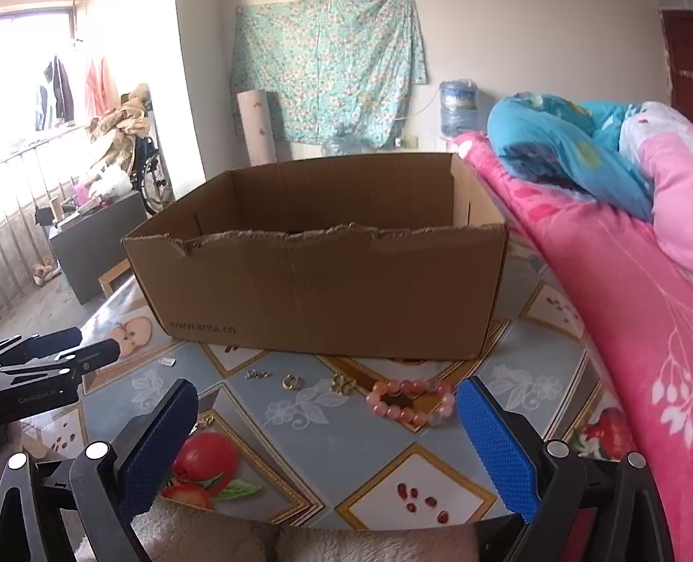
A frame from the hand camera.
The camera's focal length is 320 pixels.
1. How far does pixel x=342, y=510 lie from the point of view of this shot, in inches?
6.0 in.
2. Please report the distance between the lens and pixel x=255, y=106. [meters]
1.856 m.
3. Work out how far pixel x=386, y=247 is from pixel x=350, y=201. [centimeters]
23.1 cm.
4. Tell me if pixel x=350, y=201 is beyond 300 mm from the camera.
Yes.
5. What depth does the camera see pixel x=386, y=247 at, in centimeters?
19.2 cm.
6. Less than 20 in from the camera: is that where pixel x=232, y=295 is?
Yes.
